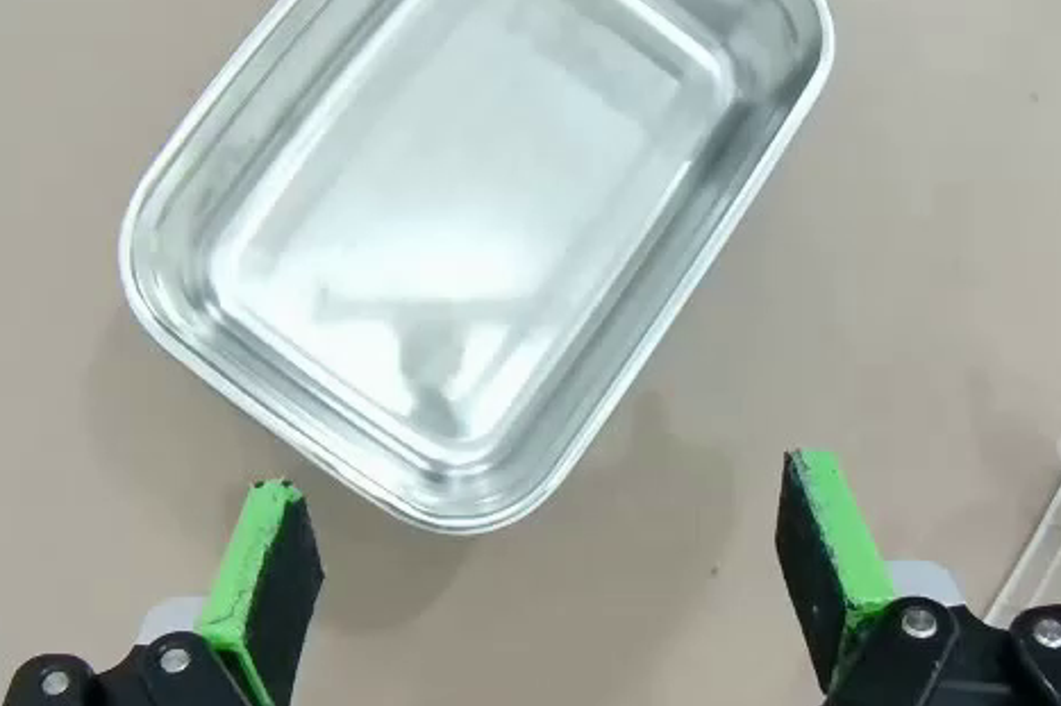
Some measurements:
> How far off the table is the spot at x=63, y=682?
160 mm.
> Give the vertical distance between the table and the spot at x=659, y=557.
0 mm.
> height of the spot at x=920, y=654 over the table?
173 mm.
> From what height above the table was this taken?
252 mm.
